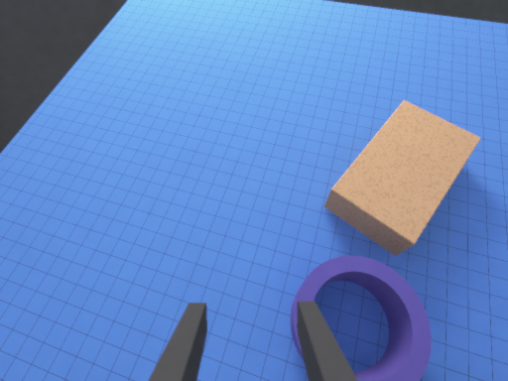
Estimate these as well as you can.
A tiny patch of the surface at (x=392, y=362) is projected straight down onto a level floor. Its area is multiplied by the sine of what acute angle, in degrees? 0 deg
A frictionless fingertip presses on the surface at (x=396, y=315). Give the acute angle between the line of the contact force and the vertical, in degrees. 90 deg
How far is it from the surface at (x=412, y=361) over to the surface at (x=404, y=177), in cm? 15.8 cm
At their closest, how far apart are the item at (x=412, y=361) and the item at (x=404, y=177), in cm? 3.3 cm
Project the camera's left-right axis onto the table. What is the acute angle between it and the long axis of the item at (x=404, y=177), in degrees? 49 deg
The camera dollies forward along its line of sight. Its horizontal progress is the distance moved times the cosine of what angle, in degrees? 63 deg
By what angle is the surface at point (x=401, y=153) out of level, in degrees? 0 deg
